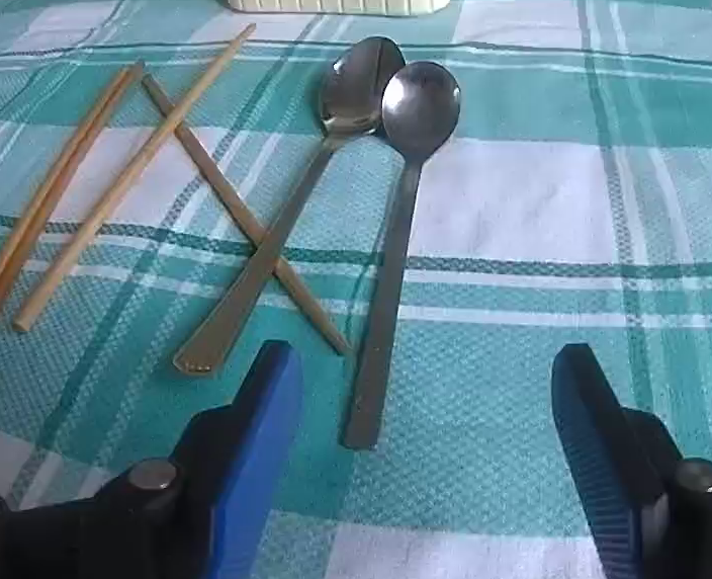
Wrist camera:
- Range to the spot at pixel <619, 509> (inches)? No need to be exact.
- 3 in.
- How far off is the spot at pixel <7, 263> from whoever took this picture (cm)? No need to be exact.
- It's roughly 23 cm from the lens.
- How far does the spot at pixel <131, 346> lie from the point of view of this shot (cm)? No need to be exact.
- It's roughly 20 cm from the lens.
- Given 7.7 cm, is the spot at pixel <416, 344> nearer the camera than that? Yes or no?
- No
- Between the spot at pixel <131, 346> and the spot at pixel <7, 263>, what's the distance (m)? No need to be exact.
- Estimated: 0.08 m.
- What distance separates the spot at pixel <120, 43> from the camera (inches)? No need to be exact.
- It's about 15 in away.
